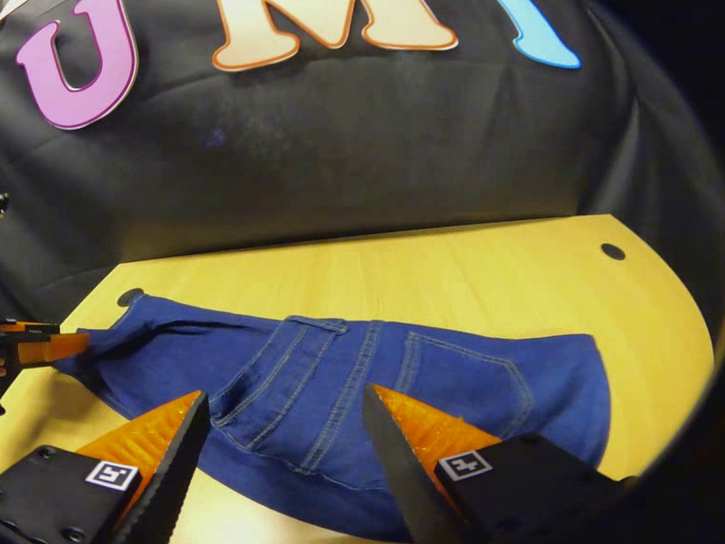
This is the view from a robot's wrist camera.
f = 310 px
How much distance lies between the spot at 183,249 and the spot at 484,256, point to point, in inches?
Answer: about 20.9 inches
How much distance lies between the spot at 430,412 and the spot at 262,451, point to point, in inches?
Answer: about 5.8 inches
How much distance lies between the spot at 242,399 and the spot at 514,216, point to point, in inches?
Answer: about 22.1 inches
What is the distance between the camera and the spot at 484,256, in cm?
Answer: about 45.8 centimetres
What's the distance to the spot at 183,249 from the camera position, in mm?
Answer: about 496 millimetres
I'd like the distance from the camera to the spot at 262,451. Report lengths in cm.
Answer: about 18.8 centimetres
